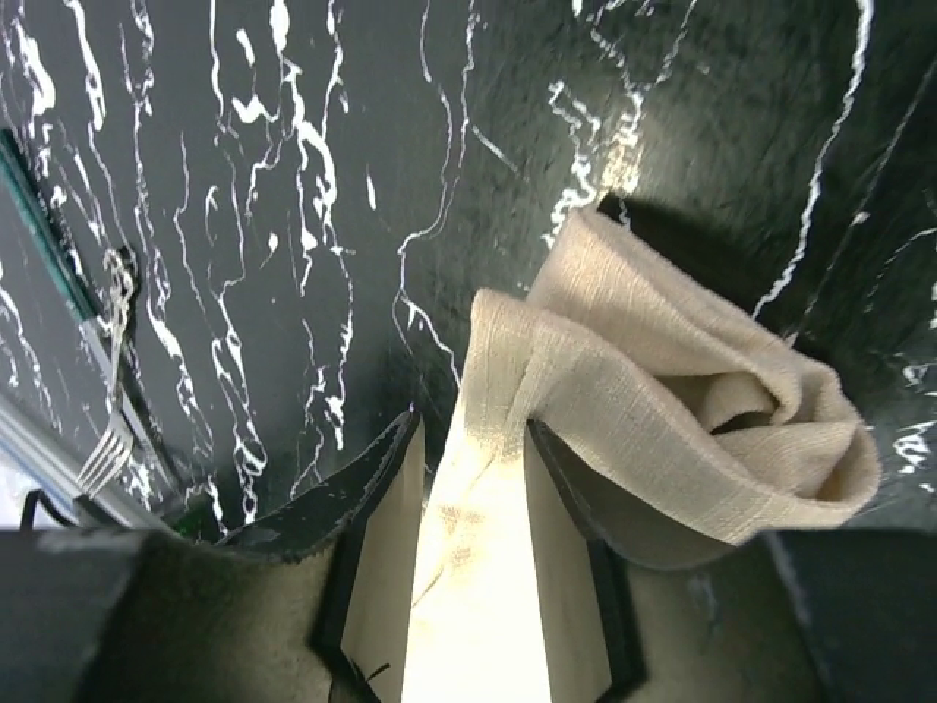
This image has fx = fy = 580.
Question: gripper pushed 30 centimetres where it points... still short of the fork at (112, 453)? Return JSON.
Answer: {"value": false}

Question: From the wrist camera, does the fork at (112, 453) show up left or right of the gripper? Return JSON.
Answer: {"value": "left"}

